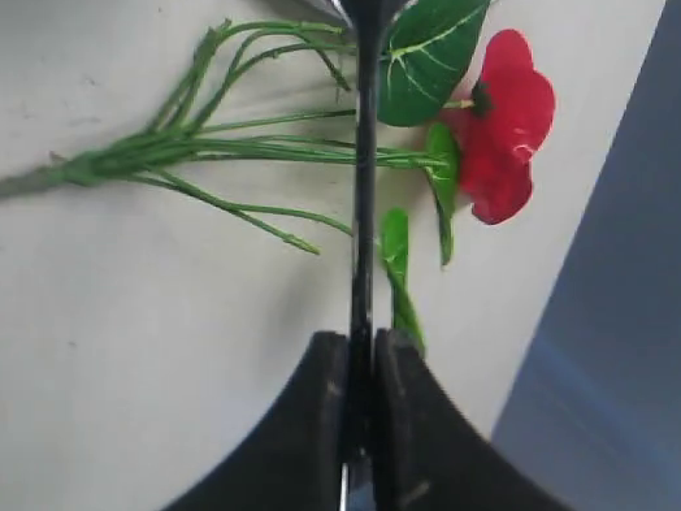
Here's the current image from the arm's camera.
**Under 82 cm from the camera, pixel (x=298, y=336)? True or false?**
True

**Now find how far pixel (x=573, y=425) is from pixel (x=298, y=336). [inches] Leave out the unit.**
27.6

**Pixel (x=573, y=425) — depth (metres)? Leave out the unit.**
1.004

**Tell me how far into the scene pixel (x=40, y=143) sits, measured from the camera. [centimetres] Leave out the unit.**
28.0

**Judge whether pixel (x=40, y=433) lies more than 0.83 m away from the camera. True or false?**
False

